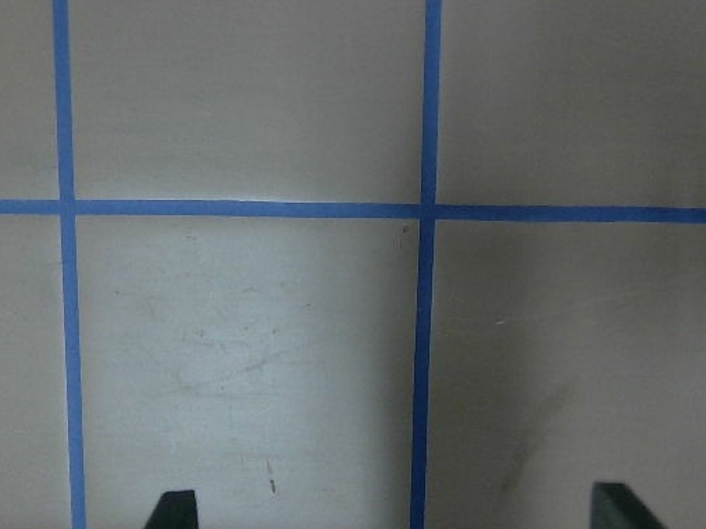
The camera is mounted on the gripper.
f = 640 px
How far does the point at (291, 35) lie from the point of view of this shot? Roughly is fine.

around 16 in

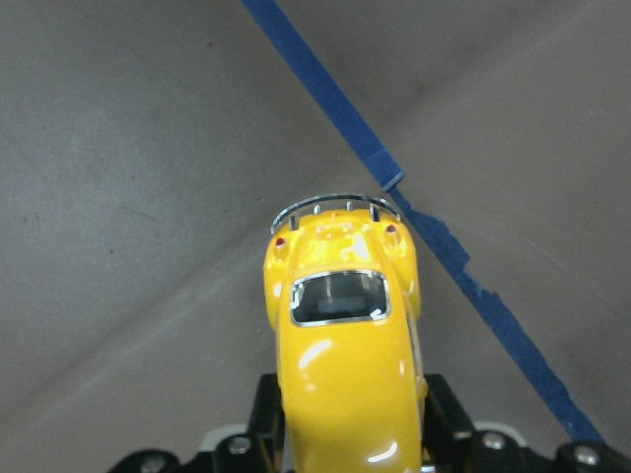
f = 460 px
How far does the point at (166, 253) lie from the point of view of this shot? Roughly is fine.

around 7 in

